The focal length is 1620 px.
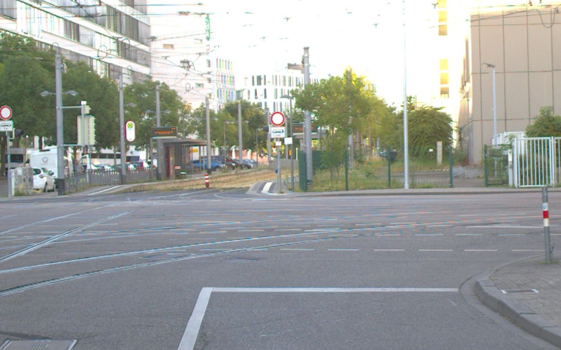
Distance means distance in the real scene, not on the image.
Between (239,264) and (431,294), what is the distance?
5154mm

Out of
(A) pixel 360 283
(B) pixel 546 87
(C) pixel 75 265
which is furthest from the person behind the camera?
(B) pixel 546 87

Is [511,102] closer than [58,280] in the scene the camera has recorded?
No

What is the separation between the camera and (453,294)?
711 inches

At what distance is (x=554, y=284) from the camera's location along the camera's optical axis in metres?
17.6

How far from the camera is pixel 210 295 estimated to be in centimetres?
1787

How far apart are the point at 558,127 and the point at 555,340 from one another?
178 ft

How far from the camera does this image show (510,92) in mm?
79578

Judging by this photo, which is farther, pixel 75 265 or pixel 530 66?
pixel 530 66

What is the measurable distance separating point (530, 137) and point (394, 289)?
4694cm

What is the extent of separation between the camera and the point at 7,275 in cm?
2148

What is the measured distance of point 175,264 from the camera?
22669mm

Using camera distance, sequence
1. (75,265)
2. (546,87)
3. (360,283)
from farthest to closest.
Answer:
(546,87)
(75,265)
(360,283)

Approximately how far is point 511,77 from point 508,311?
2539 inches

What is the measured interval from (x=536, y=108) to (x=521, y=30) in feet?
12.6

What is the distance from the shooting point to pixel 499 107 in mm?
79621

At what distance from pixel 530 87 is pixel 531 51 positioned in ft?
5.77

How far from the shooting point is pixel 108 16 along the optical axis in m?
44.6

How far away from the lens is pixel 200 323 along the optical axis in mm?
15106

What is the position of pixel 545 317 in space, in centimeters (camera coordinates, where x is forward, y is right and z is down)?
(1473, 242, 130)

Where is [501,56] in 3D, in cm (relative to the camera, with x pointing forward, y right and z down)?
(7960, 1090, -581)

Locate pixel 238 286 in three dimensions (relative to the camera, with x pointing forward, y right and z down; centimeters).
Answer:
(1914, -50, 131)

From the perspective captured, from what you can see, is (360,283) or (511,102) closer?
(360,283)
